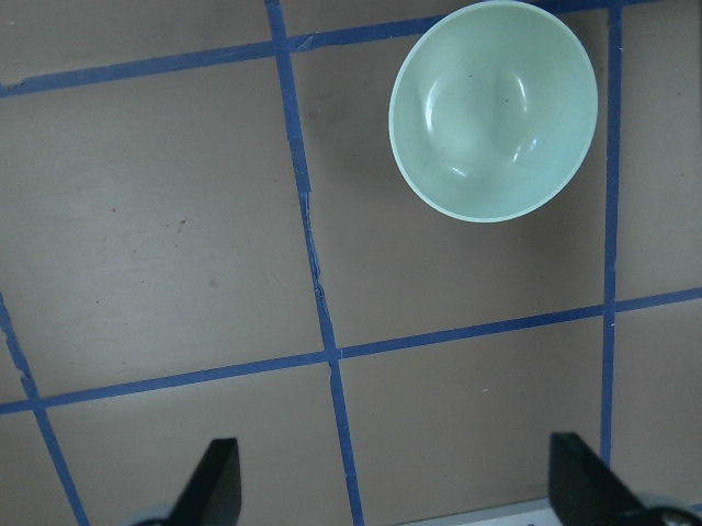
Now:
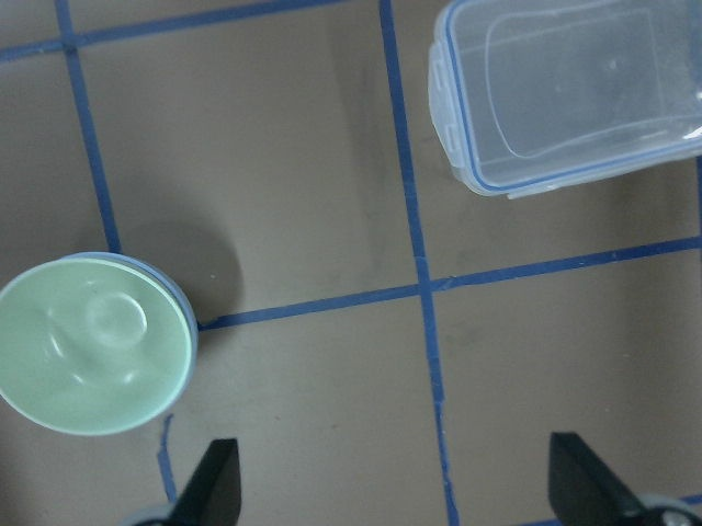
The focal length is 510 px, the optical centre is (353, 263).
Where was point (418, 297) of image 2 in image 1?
[273, 59]
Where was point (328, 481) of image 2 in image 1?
[179, 287]
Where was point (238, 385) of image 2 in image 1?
[60, 168]
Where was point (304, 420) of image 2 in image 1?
[144, 213]
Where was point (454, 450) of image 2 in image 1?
[322, 252]
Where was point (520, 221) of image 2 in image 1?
out of view
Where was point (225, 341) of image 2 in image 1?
[37, 111]
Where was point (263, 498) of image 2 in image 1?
[105, 306]
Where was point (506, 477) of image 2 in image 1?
[381, 283]
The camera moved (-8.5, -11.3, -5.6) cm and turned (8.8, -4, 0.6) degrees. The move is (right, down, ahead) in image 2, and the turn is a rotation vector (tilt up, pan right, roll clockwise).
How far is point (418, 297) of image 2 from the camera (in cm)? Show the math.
Match in image 1: (273, 59)
Lens distortion: small
Corrected for the turn = (273, 59) rotated by (-8.8, 4, -0.6) degrees = (310, 147)
Disparity in y = 147 - 297 = -150 px
Pixels from centre = 147 - 263 = -116 px
Depth = (focal length × move down - pixels from centre × move ahead) / disparity = (510 × (-11.3) - (-116) × (-5.6)) / (-150) = (-5763 - 649.6) / (-150) = -6412.6 / (-150) = 42.8 cm
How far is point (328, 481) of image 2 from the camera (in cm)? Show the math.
Match in image 1: (179, 287)
Lens distortion: small
Corrected for the turn = (179, 287) rotated by (-8.8, 4, -0.6) degrees = (216, 367)
Disparity in y = 367 - 481 = -114 px
Pixels from centre = 367 - 263 = 104 px
Depth = (focal length × move down - pixels from centre × move ahead) / disparity = (510 × (-11.3) - 104 × (-5.6)) / (-114) = (-5763 - (-582.4)) / (-114) = -5180.6 / (-114) = 45.4 cm
